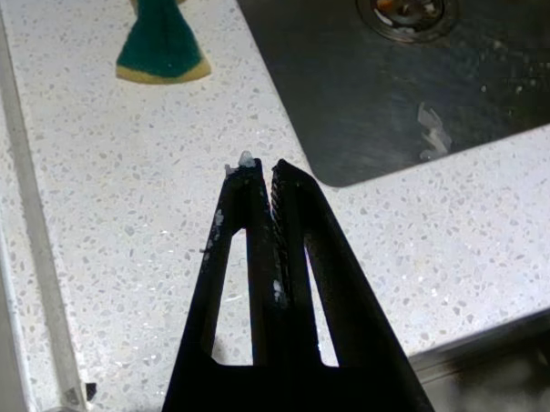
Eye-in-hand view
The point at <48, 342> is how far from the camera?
I'd estimate 26.6 centimeters.
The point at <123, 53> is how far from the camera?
I'd estimate 35.4 centimeters.
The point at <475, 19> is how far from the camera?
I'd estimate 67.3 centimeters.
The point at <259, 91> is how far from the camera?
I'd estimate 35.7 centimeters.
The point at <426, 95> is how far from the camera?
I'd estimate 62.4 centimeters.
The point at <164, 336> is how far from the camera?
I'd estimate 28.6 centimeters.
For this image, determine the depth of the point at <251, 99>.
Approximately 35.4 centimeters.
